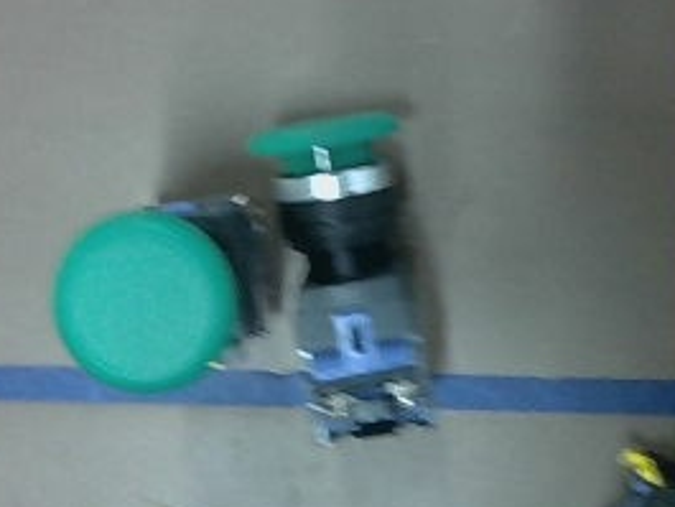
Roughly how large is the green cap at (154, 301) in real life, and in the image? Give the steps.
Real size ~ 3.8 cm
Opposite edges: (54, 301), (235, 301)
Apparent size = 235 - 54 = 181 px
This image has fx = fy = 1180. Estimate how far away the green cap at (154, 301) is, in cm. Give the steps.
Distance = focal length * real size / apparent size = 1180 * 3.8 / 181 = 24.8 cm
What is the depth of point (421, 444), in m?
0.327
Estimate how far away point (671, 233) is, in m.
0.321
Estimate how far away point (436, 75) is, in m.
0.317
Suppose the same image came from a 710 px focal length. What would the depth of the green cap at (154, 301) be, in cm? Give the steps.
Distance = focal length * real size / apparent size = 710 * 3.8 / 181 = 14.9 cm
